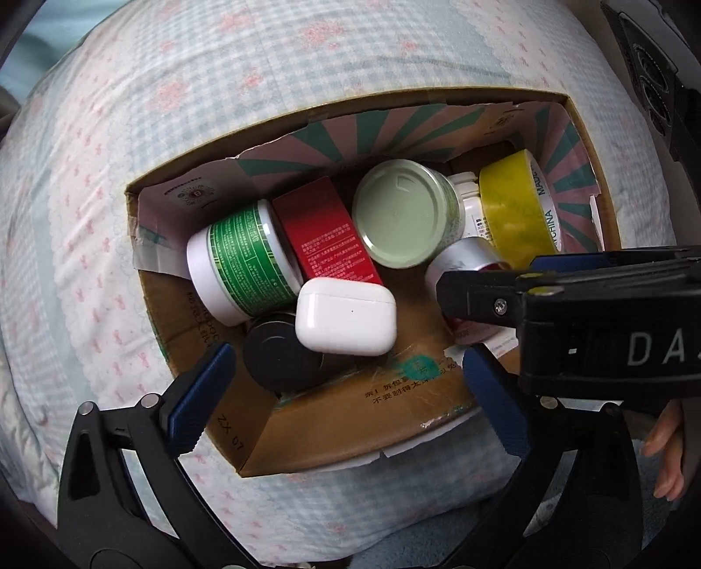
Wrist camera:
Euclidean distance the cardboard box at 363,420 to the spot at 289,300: 8.4 centimetres
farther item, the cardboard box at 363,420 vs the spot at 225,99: the spot at 225,99
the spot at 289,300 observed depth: 15.9 centimetres
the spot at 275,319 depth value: 16.0 centimetres
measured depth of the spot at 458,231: 16.6 centimetres
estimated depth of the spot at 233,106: 19.7 centimetres
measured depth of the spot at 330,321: 14.6 centimetres
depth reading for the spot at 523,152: 15.4 centimetres
